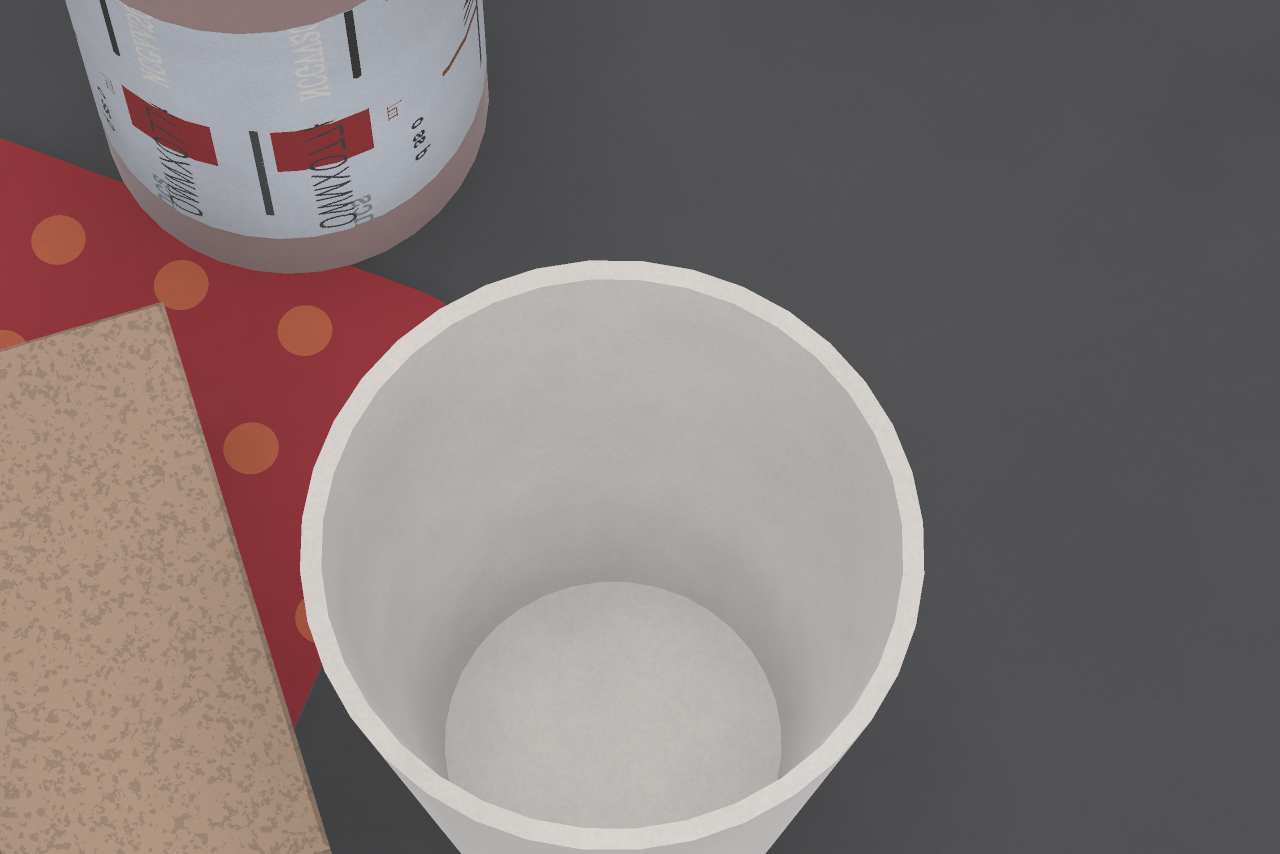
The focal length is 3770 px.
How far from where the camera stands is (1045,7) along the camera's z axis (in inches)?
26.55

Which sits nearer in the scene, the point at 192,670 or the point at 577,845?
the point at 577,845

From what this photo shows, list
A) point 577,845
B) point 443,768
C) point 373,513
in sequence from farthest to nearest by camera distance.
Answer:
point 443,768, point 373,513, point 577,845

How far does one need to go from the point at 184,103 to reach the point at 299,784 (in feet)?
0.362

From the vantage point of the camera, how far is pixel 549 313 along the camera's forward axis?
551 mm

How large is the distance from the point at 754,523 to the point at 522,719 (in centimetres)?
5.8

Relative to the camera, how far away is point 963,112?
66.7cm

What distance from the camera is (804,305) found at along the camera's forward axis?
653 mm

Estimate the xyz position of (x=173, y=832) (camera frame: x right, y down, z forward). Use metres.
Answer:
(-0.070, 0.061, 0.564)

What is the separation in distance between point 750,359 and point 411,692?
0.272 feet

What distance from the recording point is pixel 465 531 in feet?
1.948

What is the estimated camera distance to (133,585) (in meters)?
0.578

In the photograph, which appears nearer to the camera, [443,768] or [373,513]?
[373,513]

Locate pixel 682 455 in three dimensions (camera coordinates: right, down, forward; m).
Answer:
(0.007, 0.004, 0.588)

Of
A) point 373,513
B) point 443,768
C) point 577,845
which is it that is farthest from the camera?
point 443,768

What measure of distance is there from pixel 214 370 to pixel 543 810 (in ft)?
0.318

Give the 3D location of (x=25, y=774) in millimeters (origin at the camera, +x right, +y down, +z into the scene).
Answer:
(-92, 52, 567)

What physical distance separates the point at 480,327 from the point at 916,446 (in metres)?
0.121

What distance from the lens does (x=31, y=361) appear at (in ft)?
1.938

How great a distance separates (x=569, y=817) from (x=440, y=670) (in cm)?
3.2

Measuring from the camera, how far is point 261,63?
57.7cm

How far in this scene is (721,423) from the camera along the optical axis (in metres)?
0.574

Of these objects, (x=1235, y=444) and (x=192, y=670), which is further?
(x=1235, y=444)
